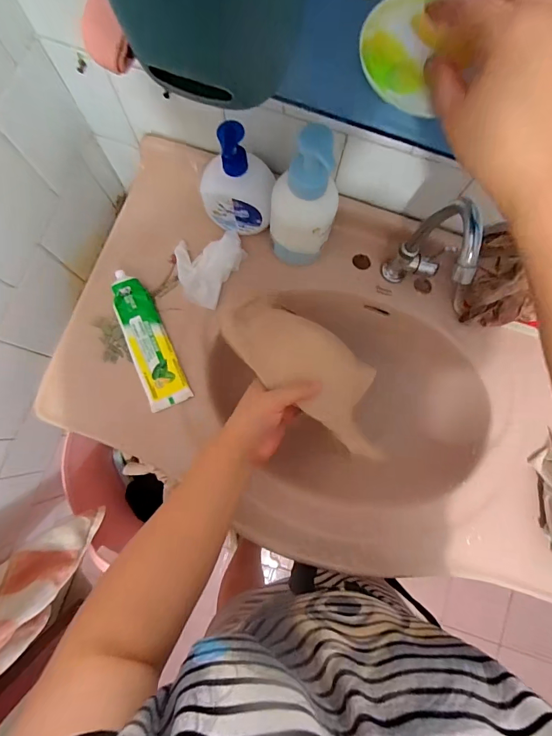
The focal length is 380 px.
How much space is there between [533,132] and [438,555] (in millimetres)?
470

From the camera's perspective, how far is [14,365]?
1.891 feet

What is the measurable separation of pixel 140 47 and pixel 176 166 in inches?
12.63

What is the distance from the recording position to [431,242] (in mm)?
500

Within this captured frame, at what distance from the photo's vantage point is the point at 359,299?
55.7 cm

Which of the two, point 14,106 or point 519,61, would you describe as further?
point 14,106

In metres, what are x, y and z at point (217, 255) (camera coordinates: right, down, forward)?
(-0.081, -0.157, 0.529)

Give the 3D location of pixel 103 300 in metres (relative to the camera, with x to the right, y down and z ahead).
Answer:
(-0.240, -0.094, 0.530)

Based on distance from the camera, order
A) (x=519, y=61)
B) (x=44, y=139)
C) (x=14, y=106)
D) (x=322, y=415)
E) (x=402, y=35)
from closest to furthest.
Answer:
(x=519, y=61) → (x=402, y=35) → (x=322, y=415) → (x=14, y=106) → (x=44, y=139)

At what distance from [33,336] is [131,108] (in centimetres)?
36.3

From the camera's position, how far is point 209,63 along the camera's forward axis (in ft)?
0.808

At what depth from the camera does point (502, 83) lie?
0.208 metres

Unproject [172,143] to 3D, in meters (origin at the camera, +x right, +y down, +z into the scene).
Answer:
(-0.146, -0.316, 0.535)

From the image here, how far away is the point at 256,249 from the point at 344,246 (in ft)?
0.434

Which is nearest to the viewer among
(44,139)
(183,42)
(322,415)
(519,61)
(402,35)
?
(519,61)

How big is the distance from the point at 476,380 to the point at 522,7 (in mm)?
409

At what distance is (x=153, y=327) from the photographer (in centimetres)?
51.8

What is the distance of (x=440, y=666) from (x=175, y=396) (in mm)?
389

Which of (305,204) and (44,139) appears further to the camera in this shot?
(44,139)

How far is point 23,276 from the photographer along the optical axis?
0.547 meters

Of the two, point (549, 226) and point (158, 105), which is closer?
point (549, 226)

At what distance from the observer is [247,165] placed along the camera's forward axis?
46.3cm

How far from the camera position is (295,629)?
0.309m
